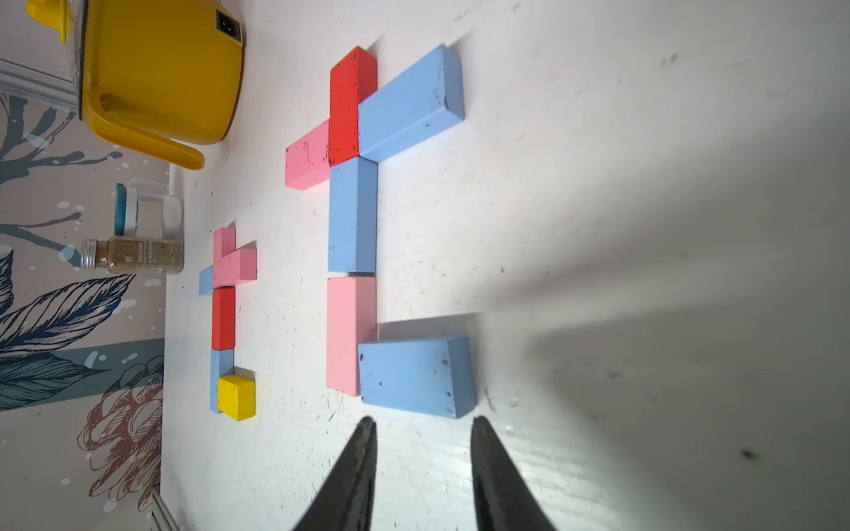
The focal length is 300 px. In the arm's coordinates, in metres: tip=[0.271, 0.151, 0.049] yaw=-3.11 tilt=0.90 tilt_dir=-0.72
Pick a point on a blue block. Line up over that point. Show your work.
Blue block: at (414, 375)
Where the gripper would land: (488, 401)
Gap right in the picture ≈ -0.028 m
Gap up in the picture ≈ 0.008 m
Picture right, in the arm's axes = (cos(yaw), sin(yaw)) = (cos(-3.11), sin(-3.11)) = (-1.000, -0.032)
Picture up, in the arm's axes = (-sin(yaw), cos(yaw)) = (0.032, -1.000)
Move = gap right × picture right + gap up × picture up = -0.028 × (-1.000, -0.032) + 0.008 × (0.032, -1.000) = (0.028, -0.007) m
Target = tip + move = (0.271, 0.151) + (0.028, -0.007) = (0.299, 0.144) m
Length of the move = √(0.028² + (-0.007)²) = 0.029 m
Already lined up (within 0.02 m)? 0.029 ≥ 0.02, so no
